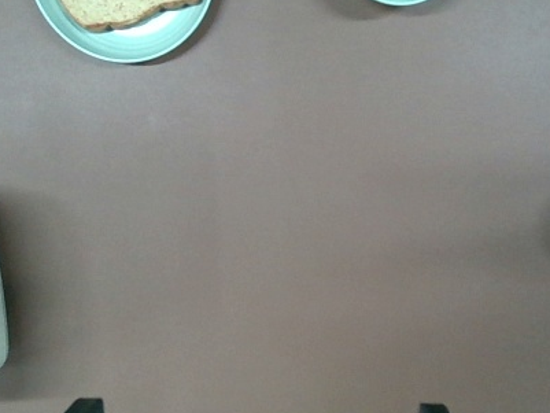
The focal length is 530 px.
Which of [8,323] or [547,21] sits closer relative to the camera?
[547,21]

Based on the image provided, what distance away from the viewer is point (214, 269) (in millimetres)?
648

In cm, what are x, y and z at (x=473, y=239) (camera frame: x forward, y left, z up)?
(62.8, -23.9, -4.0)

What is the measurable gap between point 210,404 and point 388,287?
0.275 metres

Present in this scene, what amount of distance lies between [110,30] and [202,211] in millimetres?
223

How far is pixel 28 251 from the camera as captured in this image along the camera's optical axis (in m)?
0.654

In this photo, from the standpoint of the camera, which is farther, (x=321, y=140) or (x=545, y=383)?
(x=545, y=383)

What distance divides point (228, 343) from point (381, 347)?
194mm

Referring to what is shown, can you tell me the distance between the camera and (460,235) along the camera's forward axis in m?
0.628

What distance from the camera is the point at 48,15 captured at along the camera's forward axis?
0.580 metres

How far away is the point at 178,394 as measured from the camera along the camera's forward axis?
0.681m

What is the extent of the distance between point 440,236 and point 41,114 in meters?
0.487

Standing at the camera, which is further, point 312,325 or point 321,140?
point 312,325

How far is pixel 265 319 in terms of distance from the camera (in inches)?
25.88

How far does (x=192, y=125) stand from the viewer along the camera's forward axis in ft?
2.025

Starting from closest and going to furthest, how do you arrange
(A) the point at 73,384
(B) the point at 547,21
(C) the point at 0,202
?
1. (B) the point at 547,21
2. (C) the point at 0,202
3. (A) the point at 73,384

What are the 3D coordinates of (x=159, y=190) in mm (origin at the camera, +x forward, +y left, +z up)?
(633, 135, 19)

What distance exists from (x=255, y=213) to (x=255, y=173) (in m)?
0.047

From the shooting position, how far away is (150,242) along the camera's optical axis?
2.117 feet

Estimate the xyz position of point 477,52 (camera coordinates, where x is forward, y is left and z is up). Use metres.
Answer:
(0.590, -0.226, 0.171)

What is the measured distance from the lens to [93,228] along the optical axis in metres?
0.645

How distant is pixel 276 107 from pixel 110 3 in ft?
0.675

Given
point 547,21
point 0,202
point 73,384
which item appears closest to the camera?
point 547,21
